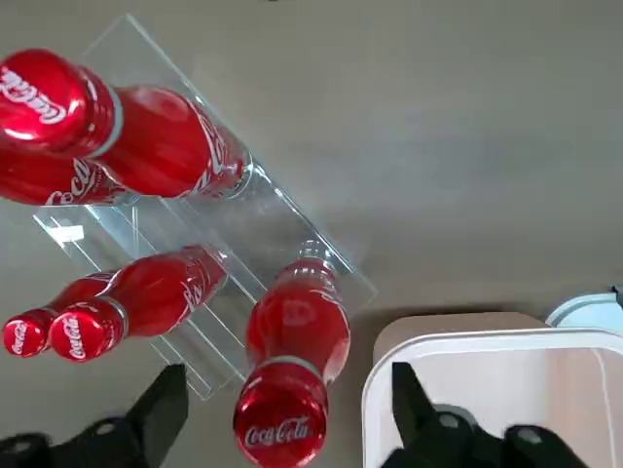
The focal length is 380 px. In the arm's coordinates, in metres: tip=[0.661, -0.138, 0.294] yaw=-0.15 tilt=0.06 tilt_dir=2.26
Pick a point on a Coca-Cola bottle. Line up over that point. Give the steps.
Coca-Cola bottle: at (292, 361)
Going straight down, the gripper lands at: (292, 367)
Gap right in the picture ≈ 0.004 m
Gap up in the picture ≈ 0.016 m
Picture right, in the arm's axes = (cos(yaw), sin(yaw)) = (cos(-0.15), sin(-0.15)) = (0.989, -0.149)
Picture up, in the arm's axes = (-sin(yaw), cos(yaw)) = (0.149, 0.989)
Move = gap right × picture right + gap up × picture up = 0.004 × (0.989, -0.149) + 0.016 × (0.149, 0.989) = (0.006, 0.015) m
Goal = tip + move = (0.661, -0.138) + (0.006, 0.015) = (0.667, -0.123) m
Distance to move = √(0.006² + 0.015²) = 0.016 m
Already lined up (within 0.02 m)? 0.016 < 0.02, so yes
